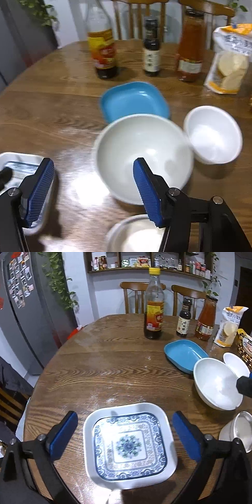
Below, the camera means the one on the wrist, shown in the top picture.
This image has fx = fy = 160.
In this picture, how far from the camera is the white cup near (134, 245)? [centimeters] 18.7
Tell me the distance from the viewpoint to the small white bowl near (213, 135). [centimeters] 29.0
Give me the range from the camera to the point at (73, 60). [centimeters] 49.1
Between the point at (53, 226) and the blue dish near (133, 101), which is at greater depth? blue dish near (133, 101)
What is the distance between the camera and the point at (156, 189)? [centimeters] 8.5
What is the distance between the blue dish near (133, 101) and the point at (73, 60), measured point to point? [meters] 0.293
